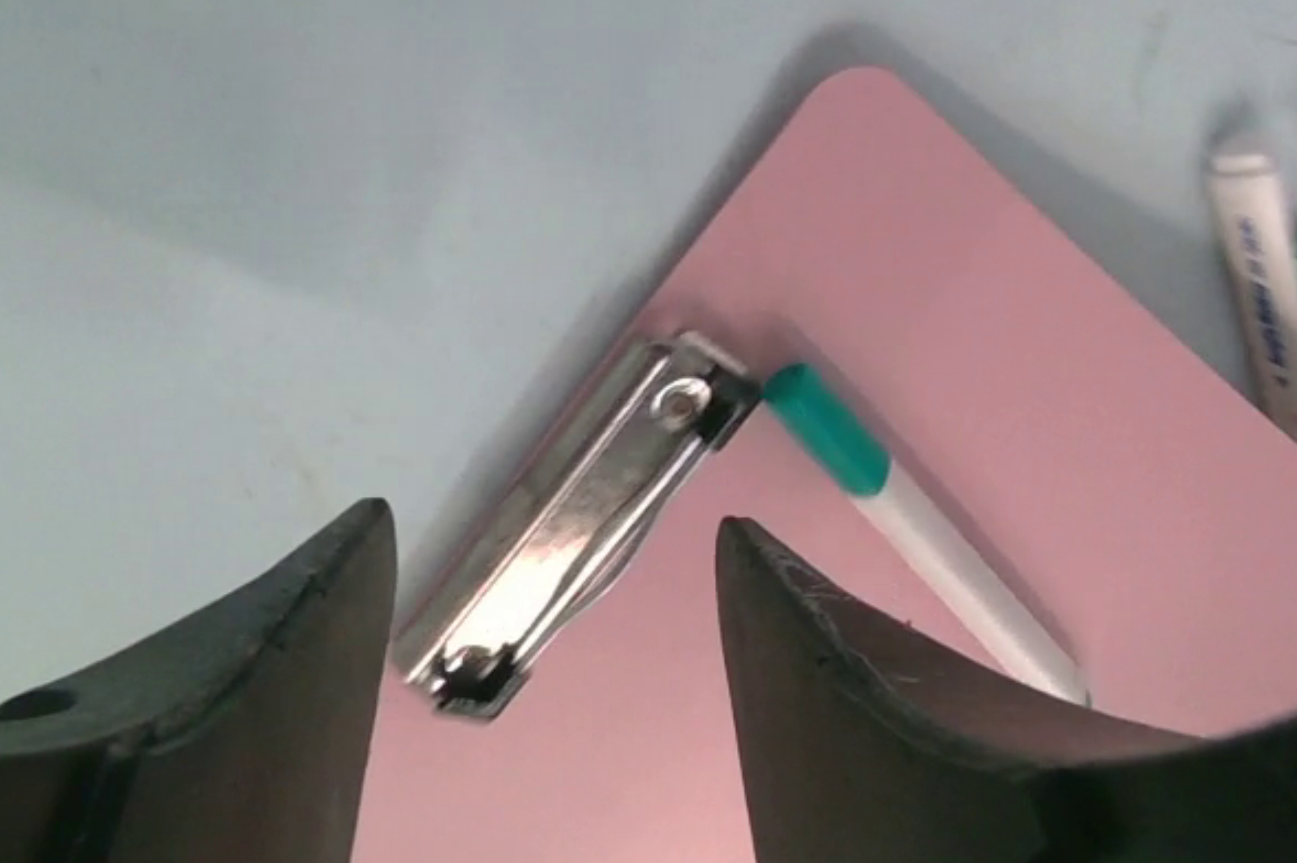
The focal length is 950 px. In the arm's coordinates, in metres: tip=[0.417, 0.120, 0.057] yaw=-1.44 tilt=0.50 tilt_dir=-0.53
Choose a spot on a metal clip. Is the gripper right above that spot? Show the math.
Metal clip: pixel (670, 399)
Spot straight below the gripper: (483, 411)
Error right in the picture ≈ 0.037 m
Error up in the picture ≈ -0.001 m
Picture right, in the arm's axes = (cos(yaw), sin(yaw)) = (cos(-1.44), sin(-1.44)) = (0.130, -0.991)
Picture up, in the arm's axes = (-sin(yaw), cos(yaw)) = (0.991, 0.130)
Move = error right × picture right + error up × picture up = 0.037 × (0.130, -0.991) + (-0.001) × (0.991, 0.130) = (0.004, -0.037) m
Goal = tip + move = (0.417, 0.120) + (0.004, -0.037) = (0.421, 0.083) m
Length of the move = √(0.004² + (-0.037)²) = 0.037 m
Lined up (within 0.02 m)? 0.037 ≥ 0.02, so no
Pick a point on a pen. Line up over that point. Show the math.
Pen: pixel (897, 505)
Spot straight below the gripper: (483, 411)
Error right in the picture ≈ 0.083 m
Error up in the picture ≈ -0.024 m
Picture right, in the arm's axes = (cos(yaw), sin(yaw)) = (cos(-1.44), sin(-1.44)) = (0.130, -0.991)
Picture up, in the arm's axes = (-sin(yaw), cos(yaw)) = (0.991, 0.130)
Move = error right × picture right + error up × picture up = 0.083 × (0.130, -0.991) + (-0.024) × (0.991, 0.130) = (-0.013, -0.085) m
Goal = tip + move = (0.417, 0.120) + (-0.013, -0.085) = (0.404, 0.035) m
Length of the move = √((-0.013)² + (-0.085)²) = 0.086 m
Lined up before moving (within 0.02 m)? 0.086 ≥ 0.02, so no
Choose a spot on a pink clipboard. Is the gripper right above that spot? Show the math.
Pink clipboard: pixel (1234, 597)
Spot straight below the gripper: (483, 411)
Error right in the picture ≈ 0.175 m
Error up in the picture ≈ -0.060 m
Picture right, in the arm's axes = (cos(yaw), sin(yaw)) = (cos(-1.44), sin(-1.44)) = (0.130, -0.991)
Picture up, in the arm's axes = (-sin(yaw), cos(yaw)) = (0.991, 0.130)
Move = error right × picture right + error up × picture up = 0.175 × (0.130, -0.991) + (-0.060) × (0.991, 0.130) = (-0.037, -0.181) m
Goal = tip + move = (0.417, 0.120) + (-0.037, -0.181) = (0.380, -0.061) m
Length of the move = √((-0.037)² + (-0.181)²) = 0.185 m
Lined up (within 0.02 m)? 0.185 ≥ 0.02, so no
